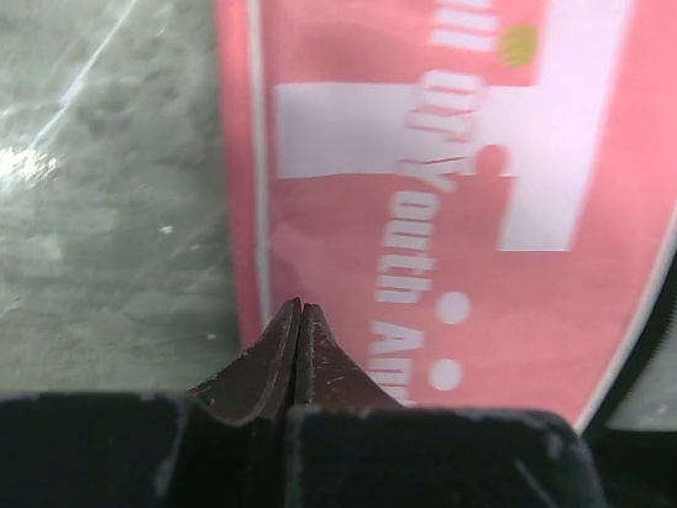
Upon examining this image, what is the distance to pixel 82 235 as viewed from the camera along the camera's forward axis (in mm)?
147

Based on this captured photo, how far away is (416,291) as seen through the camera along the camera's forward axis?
17.2 centimetres

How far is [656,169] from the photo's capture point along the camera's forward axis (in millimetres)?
168

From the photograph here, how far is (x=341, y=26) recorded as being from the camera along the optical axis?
0.463 ft

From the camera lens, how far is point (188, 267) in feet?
0.538

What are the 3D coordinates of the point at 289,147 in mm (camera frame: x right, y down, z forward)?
(-15, -33, 152)

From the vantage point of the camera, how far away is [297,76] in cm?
14.5

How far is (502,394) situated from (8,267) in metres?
0.173

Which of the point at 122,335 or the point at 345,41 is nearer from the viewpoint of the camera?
the point at 345,41

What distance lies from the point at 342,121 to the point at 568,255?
9.4cm

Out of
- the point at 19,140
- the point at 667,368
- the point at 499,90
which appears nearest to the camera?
the point at 19,140

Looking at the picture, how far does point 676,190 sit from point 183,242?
172 millimetres

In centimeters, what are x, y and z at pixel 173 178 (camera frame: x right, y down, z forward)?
(-5.2, -2.4, 15.2)

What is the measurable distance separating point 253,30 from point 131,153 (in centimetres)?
5.2

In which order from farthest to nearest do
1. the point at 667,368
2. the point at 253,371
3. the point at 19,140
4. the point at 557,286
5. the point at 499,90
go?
the point at 667,368, the point at 557,286, the point at 499,90, the point at 19,140, the point at 253,371

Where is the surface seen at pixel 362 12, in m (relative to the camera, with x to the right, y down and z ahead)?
(0.007, -0.070, 0.141)

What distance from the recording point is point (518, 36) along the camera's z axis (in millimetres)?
148

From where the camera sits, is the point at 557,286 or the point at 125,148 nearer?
the point at 125,148

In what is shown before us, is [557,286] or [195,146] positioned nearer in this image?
[195,146]

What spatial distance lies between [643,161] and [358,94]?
0.101 metres

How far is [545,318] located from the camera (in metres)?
0.179

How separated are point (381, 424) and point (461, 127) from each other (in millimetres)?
138

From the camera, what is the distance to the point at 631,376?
28.7 centimetres
